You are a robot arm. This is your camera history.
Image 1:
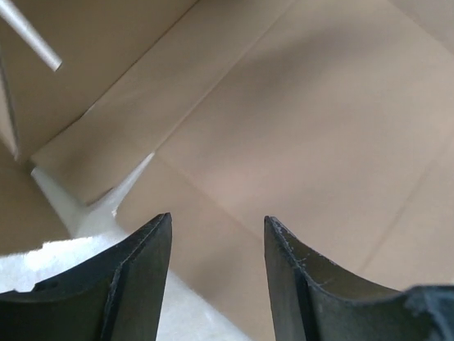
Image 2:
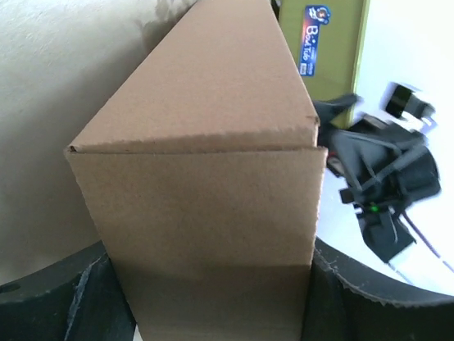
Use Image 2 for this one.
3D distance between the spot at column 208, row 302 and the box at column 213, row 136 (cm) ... 6.1
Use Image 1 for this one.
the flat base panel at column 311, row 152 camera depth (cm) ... 25.5
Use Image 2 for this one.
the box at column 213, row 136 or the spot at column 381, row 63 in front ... box at column 213, row 136
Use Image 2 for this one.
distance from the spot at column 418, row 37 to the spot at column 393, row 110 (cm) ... 46.8
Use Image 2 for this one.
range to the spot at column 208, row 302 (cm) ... 10.7
